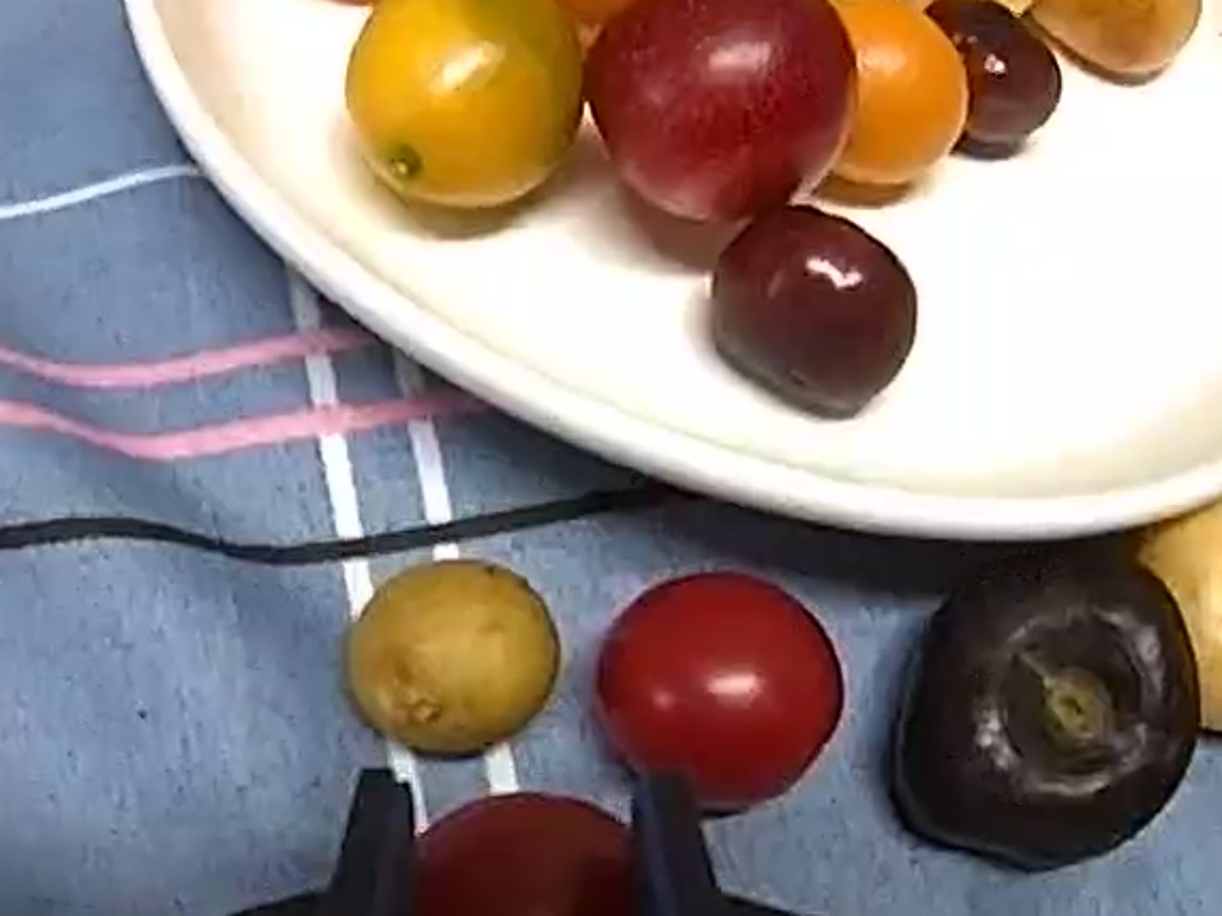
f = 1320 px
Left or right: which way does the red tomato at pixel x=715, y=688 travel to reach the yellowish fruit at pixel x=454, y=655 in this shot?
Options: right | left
left
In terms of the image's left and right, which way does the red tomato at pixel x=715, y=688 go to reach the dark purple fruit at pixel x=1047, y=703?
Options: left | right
right
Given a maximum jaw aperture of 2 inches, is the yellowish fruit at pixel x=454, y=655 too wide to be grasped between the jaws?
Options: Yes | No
No
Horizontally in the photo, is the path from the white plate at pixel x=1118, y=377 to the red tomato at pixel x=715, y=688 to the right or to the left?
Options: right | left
left
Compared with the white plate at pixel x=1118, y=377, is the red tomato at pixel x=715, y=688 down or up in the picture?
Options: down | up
down
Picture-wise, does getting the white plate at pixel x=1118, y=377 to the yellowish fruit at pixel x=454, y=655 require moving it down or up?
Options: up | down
down
